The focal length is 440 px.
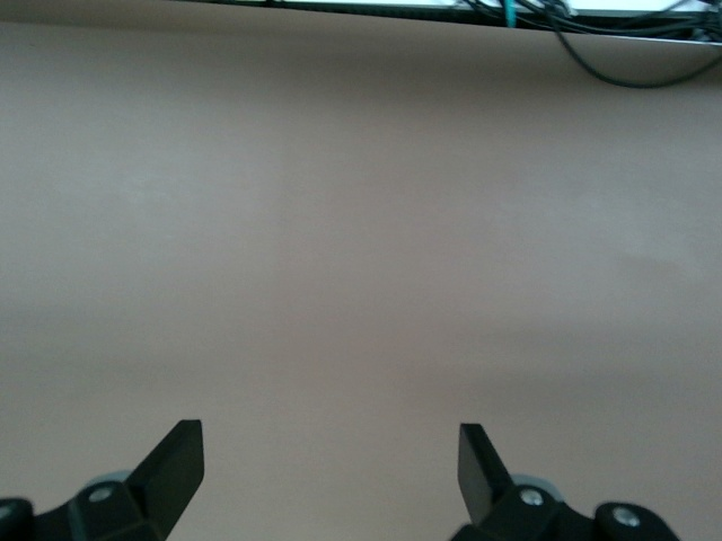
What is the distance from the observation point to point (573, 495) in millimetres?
607

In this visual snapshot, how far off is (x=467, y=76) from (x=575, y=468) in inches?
21.89

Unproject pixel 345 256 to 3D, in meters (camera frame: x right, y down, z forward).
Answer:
(-0.024, -0.021, 0.582)

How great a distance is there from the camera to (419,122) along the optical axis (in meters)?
0.572

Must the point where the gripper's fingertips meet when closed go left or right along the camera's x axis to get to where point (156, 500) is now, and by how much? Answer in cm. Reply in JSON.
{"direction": "left", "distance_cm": 4.5}

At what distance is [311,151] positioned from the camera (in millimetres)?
574

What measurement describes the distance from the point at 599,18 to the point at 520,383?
0.491 meters

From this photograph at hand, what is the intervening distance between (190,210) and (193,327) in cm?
15.7

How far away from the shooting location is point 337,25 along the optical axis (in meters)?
0.564

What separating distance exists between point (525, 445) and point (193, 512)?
0.472 m

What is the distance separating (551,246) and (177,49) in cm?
55.7

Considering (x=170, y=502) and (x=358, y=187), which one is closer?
(x=170, y=502)

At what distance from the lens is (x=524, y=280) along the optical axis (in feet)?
1.923

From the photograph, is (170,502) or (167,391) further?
(167,391)

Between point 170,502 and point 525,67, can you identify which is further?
point 525,67

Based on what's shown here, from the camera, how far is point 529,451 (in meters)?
0.602

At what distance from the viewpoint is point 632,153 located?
0.576 m

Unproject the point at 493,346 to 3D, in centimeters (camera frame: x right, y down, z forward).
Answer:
(17.6, 10.1, 59.2)

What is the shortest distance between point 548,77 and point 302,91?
323 millimetres

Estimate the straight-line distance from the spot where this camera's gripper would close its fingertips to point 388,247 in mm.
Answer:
430

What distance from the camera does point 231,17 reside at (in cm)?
56.2

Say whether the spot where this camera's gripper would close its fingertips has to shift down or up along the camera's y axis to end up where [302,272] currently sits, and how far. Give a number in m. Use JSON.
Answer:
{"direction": "up", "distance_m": 0.060}

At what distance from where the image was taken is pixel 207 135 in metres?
0.571

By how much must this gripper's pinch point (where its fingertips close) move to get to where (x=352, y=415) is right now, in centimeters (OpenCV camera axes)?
(-0.5, 13.6, 43.2)

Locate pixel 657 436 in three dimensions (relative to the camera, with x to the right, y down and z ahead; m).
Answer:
(0.408, 0.229, 0.602)
